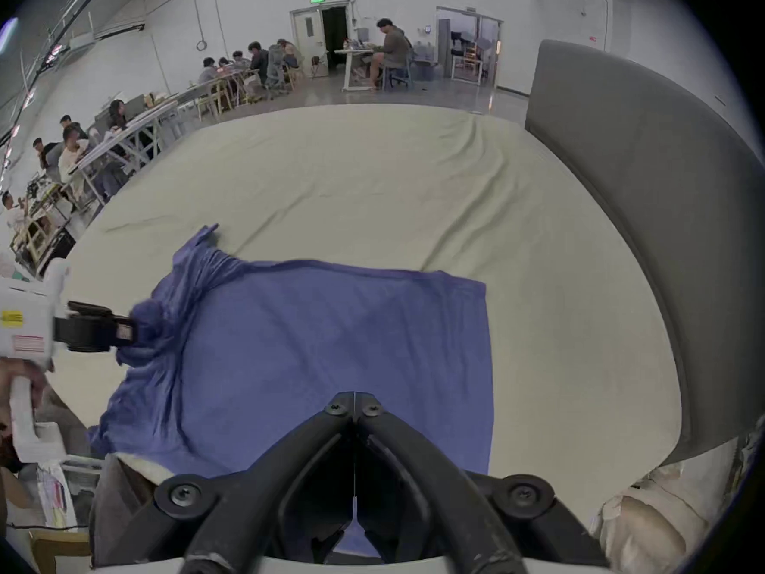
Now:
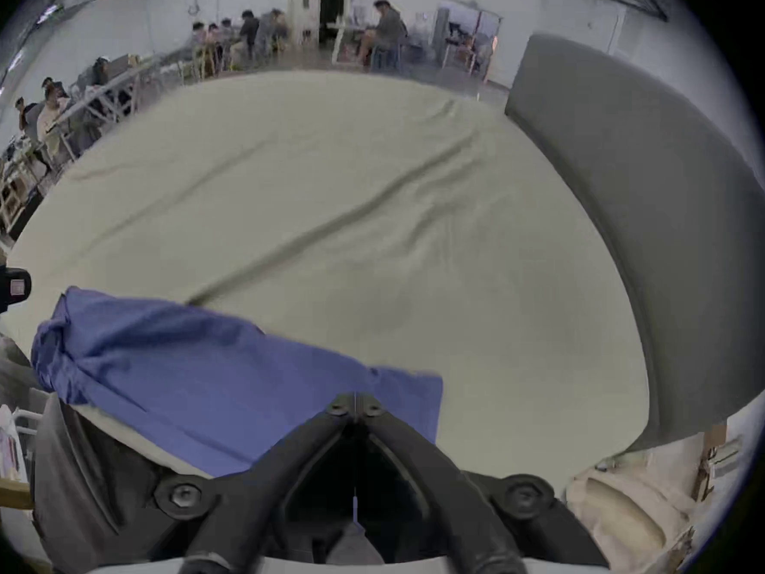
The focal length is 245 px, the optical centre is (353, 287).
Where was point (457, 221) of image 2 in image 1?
[501, 265]
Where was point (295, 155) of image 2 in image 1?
[335, 205]
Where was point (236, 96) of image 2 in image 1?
[259, 134]
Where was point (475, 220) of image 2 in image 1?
[516, 262]
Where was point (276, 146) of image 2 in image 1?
[313, 195]
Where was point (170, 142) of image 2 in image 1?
[200, 190]
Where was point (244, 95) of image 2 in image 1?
[266, 133]
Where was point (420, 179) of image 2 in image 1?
[461, 222]
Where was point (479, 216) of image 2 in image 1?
[520, 256]
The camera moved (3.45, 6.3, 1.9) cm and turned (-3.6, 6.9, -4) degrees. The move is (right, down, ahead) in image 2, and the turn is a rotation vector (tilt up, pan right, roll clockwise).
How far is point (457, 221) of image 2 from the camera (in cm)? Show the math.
Match in image 1: (501, 265)
Lens distortion: too large to triangulate
Estimated depth ≈ 36.2 cm
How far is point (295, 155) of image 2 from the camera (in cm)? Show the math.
Match in image 1: (335, 205)
Lens distortion: too large to triangulate
Estimated depth ≈ 42.3 cm
